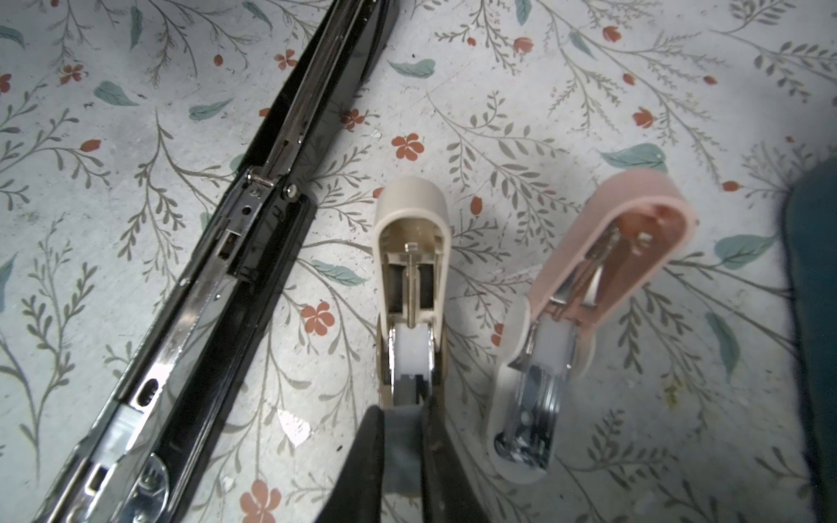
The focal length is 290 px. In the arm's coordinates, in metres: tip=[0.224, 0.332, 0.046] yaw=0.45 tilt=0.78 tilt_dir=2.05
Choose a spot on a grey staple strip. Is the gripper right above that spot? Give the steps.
Grey staple strip: at (402, 453)
Going straight down, the gripper lands at: (399, 422)
Offset right in the picture ≈ 0.001 m
Offset up in the picture ≈ -0.004 m
Picture right, in the arm's axes = (cos(yaw), sin(yaw)) = (cos(0.45), sin(0.45)) = (0.900, 0.435)
Picture up, in the arm's axes = (-sin(yaw), cos(yaw)) = (-0.435, 0.900)
Move = offset right × picture right + offset up × picture up = 0.001 × (0.900, 0.435) + (-0.004) × (-0.435, 0.900) = (0.003, -0.003) m
Target = tip + move = (0.224, 0.332) + (0.003, -0.003) = (0.227, 0.329) m
Length of the move = √(0.003² + (-0.003)²) = 0.004 m
Lined up (within 0.02 m)? 0.004 < 0.02, so yes
